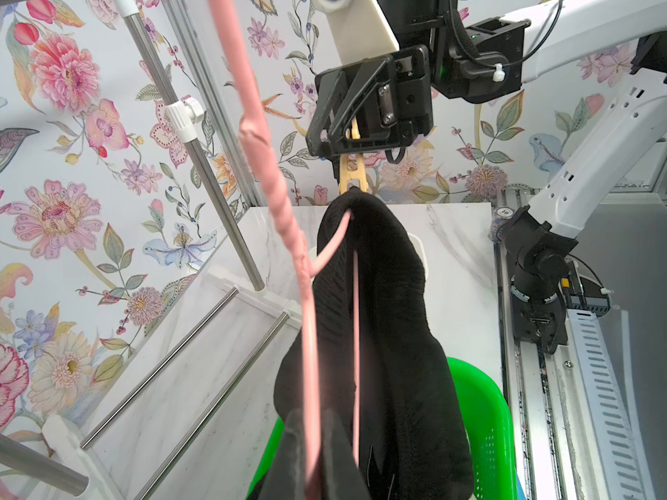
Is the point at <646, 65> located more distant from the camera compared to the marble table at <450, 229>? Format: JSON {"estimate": false}
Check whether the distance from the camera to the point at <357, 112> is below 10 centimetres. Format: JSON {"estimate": false}
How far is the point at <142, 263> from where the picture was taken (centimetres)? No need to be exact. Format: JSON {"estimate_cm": 72}
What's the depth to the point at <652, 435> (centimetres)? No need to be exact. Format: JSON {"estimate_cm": 40}
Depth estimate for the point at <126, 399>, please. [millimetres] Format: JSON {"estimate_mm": 559}
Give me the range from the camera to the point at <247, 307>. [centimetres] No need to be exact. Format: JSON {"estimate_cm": 69}
